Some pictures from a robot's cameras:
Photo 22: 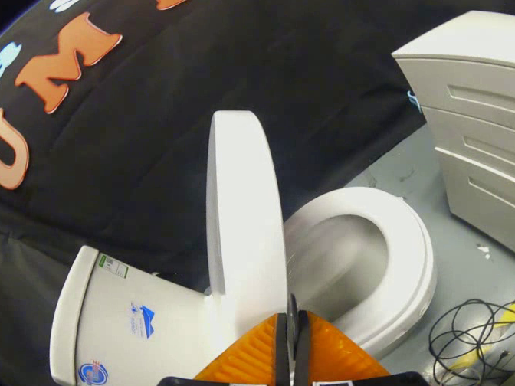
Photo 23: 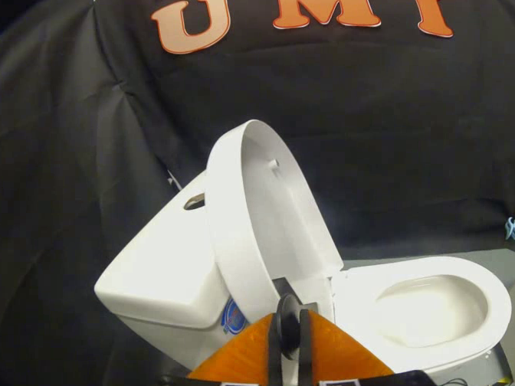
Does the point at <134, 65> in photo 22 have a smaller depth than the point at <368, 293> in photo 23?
No
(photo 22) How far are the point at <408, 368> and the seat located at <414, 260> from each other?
48.7 centimetres
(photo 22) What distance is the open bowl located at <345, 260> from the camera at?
49.1 centimetres
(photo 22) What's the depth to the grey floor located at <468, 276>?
46.1 centimetres
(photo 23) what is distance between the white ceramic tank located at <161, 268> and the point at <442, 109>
97.6 centimetres
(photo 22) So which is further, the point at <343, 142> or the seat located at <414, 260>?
The point at <343, 142>
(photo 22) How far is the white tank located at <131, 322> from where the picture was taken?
34.8 centimetres
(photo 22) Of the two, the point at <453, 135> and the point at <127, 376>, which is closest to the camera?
The point at <127, 376>
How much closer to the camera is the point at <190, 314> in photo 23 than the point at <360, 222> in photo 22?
27.4 centimetres
